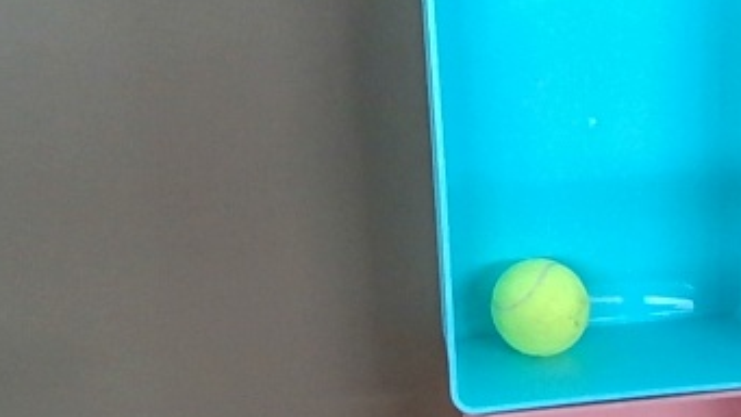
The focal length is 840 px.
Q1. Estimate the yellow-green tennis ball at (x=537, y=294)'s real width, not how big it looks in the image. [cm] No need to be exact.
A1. roughly 7 centimeters

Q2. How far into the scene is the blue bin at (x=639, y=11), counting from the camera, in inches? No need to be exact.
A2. roughly 22 inches

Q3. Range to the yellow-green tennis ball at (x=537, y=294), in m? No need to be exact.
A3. roughly 0.57 meters

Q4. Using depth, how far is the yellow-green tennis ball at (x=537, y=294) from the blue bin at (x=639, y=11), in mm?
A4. roughly 203 millimeters

